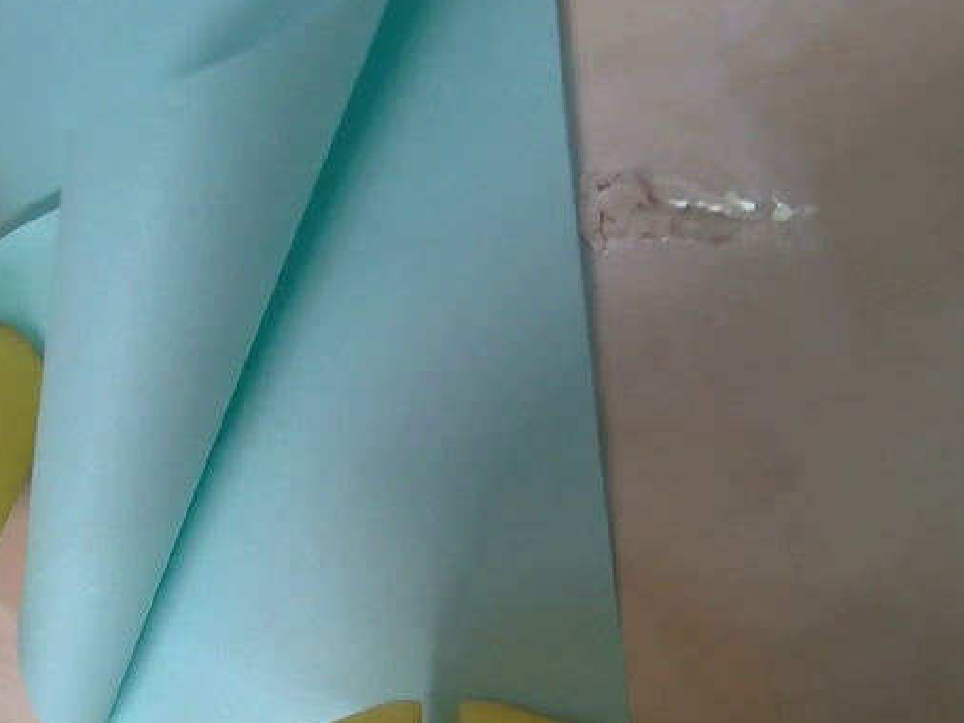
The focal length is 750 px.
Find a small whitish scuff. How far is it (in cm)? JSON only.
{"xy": [627, 209], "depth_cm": 6.3}
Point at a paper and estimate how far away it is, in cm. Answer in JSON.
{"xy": [392, 536], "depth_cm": 8.7}
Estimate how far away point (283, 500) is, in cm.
9.3
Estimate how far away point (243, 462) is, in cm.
9.5
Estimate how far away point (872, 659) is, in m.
0.064
